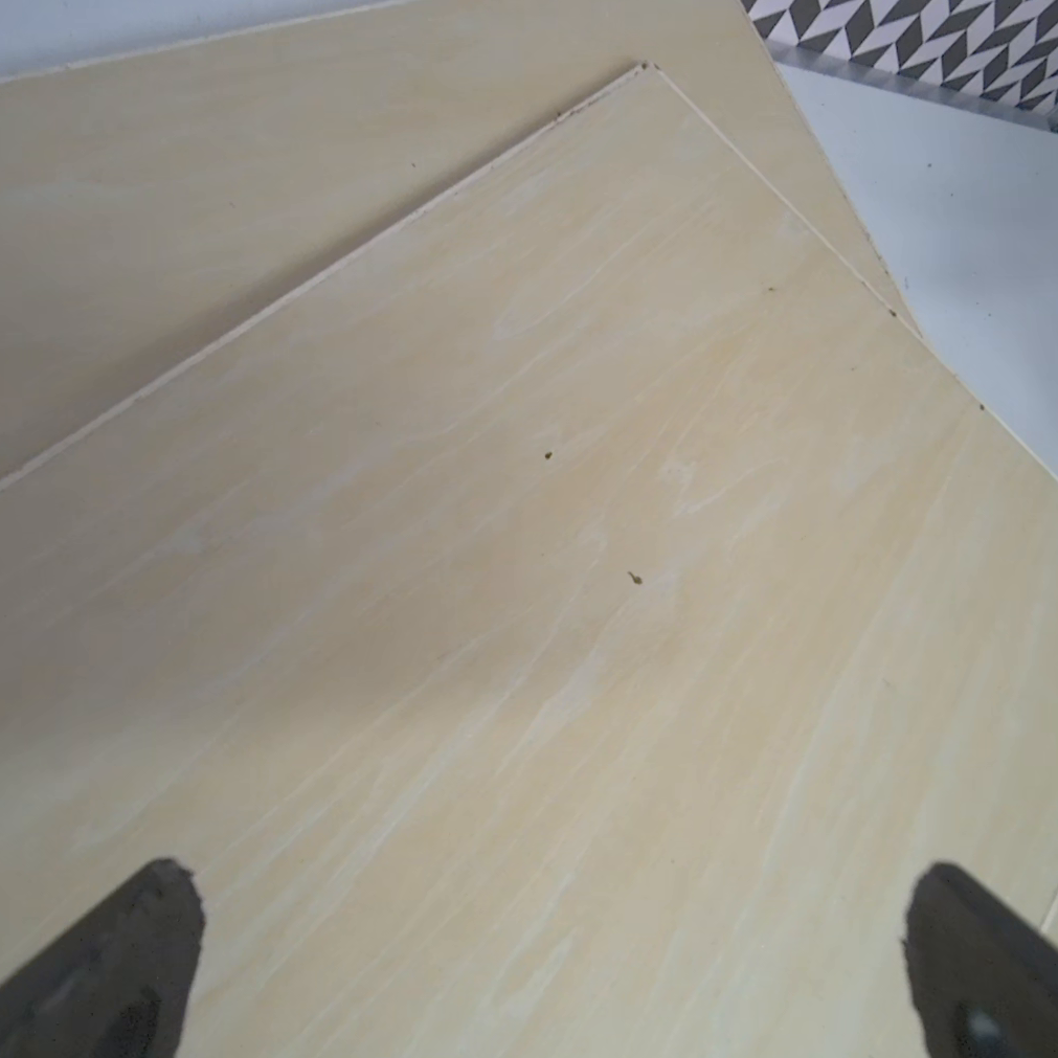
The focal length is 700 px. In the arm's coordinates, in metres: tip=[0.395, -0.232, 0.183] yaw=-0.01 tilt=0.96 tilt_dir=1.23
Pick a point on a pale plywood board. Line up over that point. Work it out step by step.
Pale plywood board: pixel (558, 808)
Spot straight below the gripper: (307, 908)
Offset right in the image ≈ 0.074 m
Offset up in the image ≈ 0.027 m
Image right, in the arm's axes = (cos(yaw), sin(yaw)) = (cos(-0.01), sin(-0.01)) = (1.000, -0.010)
Image up, in the arm's axes = (-sin(yaw), cos(yaw)) = (0.010, 1.000)
Move = offset right × image right + offset up × image up = 0.074 × (1.000, -0.010) + 0.027 × (0.010, 1.000) = (0.074, 0.026) m
Target = tip + move = (0.395, -0.232) + (0.074, 0.026) = (0.469, -0.206) m
Length of the move = √(0.074² + 0.026²) = 0.078 m
Lined up already (within 0.02 m)? 0.078 ≥ 0.02, so no
